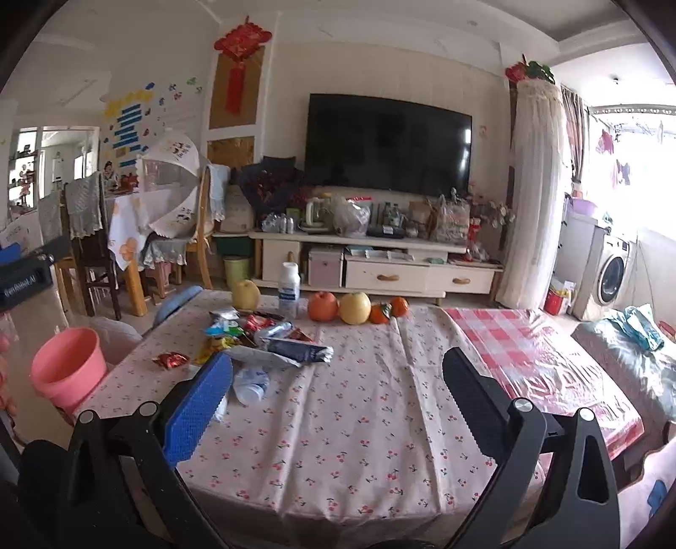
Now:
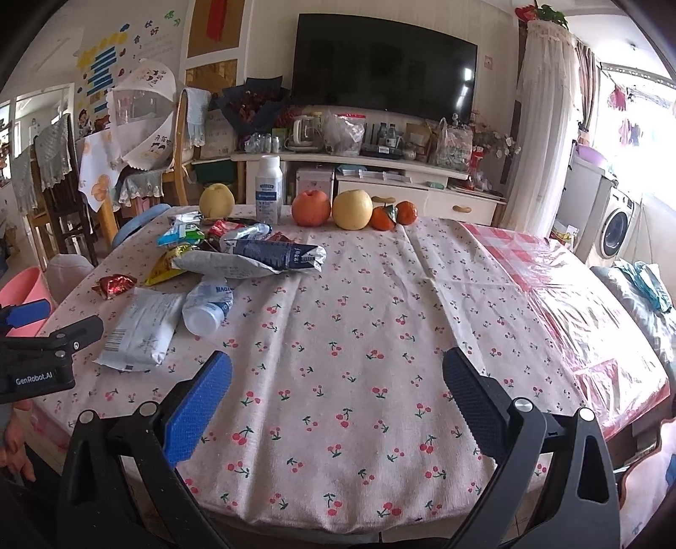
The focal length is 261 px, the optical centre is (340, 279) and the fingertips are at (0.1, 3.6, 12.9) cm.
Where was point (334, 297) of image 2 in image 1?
[338, 381]
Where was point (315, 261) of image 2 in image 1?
[325, 357]
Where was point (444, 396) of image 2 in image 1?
[407, 446]
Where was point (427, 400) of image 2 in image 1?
[395, 448]
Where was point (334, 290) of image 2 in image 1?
[339, 376]
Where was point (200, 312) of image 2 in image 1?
[247, 390]
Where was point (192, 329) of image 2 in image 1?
[242, 401]
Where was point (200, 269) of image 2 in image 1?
[244, 359]
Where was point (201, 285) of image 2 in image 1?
[245, 370]
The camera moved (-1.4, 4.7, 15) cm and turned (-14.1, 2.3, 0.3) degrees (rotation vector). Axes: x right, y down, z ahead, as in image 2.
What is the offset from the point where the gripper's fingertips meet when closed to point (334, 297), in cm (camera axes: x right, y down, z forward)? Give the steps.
Same point in image 1: (338, 381)
Lens distortion: too large to triangulate
Depth by eye: about 32.8 cm
Right of the camera = (x - centre x) * depth / focal length = (334 - 340) * 32.8 / 261 = -0.8 cm
Down from the camera = (y - centre y) * depth / focal length = (297 - 279) * 32.8 / 261 = 2.3 cm
From the fingertips = (right, down, depth) - fingertips = (-0.8, 2.3, 32.8) - (0.1, 3.6, 12.9) = (-0.9, -1.3, 19.9) cm
Between the fingers? no
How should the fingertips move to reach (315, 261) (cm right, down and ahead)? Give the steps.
Same point in image 1: (325, 357)
Lens distortion: too large to triangulate
Depth by eye: about 31.6 cm
Right of the camera = (x - centre x) * depth / focal length = (315 - 340) * 31.6 / 261 = -3.0 cm
Down from the camera = (y - centre y) * depth / focal length = (261 - 279) * 31.6 / 261 = -2.2 cm
From the fingertips = (right, down, depth) - fingertips = (-3.0, -2.2, 31.6) - (0.1, 3.6, 12.9) = (-3.1, -5.8, 18.7) cm
Between the fingers? no
